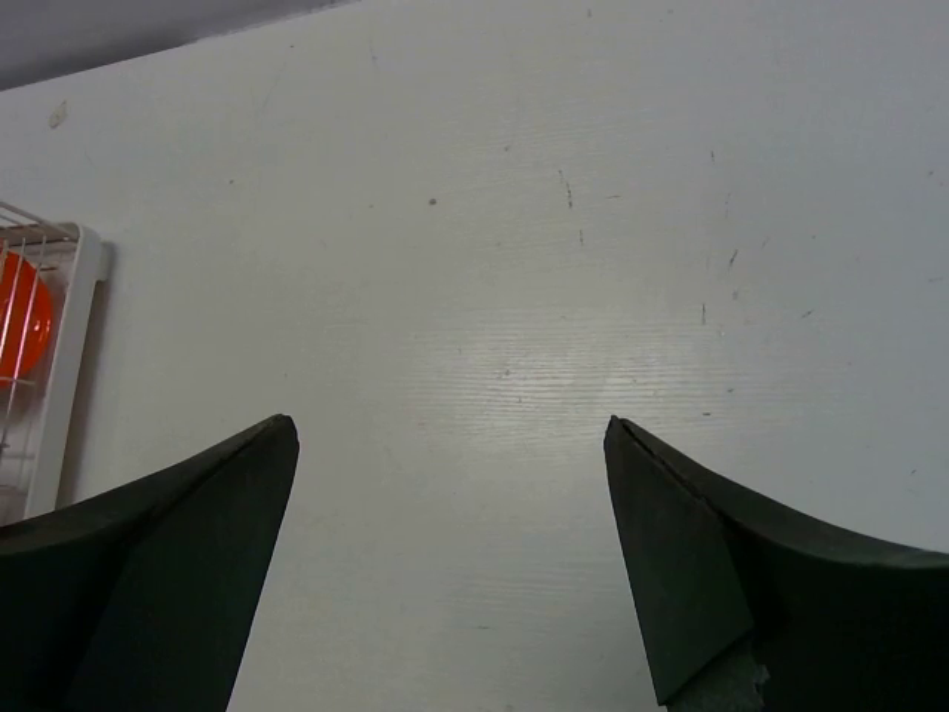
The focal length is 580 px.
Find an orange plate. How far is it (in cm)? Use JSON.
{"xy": [15, 304], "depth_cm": 50.3}
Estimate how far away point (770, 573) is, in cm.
6.8
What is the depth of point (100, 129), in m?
0.602
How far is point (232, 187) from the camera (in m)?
0.536
